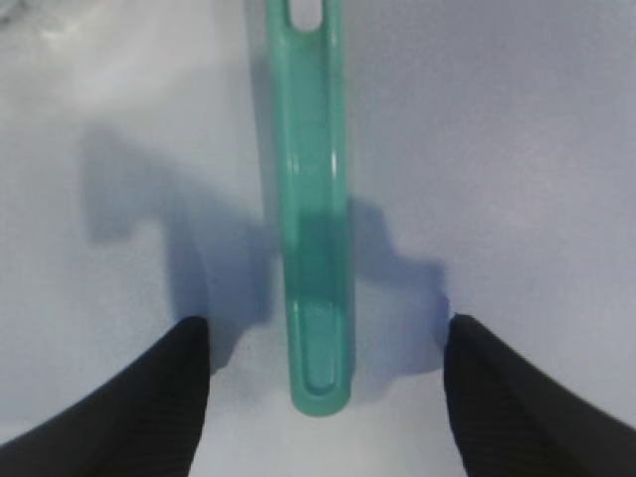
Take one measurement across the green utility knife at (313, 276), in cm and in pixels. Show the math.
True span: about 8.8 cm
Endpoints: (304, 31), (319, 415)
Span in pixels = sqrt((319 - 304)^2 + (415 - 31)^2) = 384 px
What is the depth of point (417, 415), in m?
0.131
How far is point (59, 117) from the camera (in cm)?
10.6
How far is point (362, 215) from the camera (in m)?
0.115
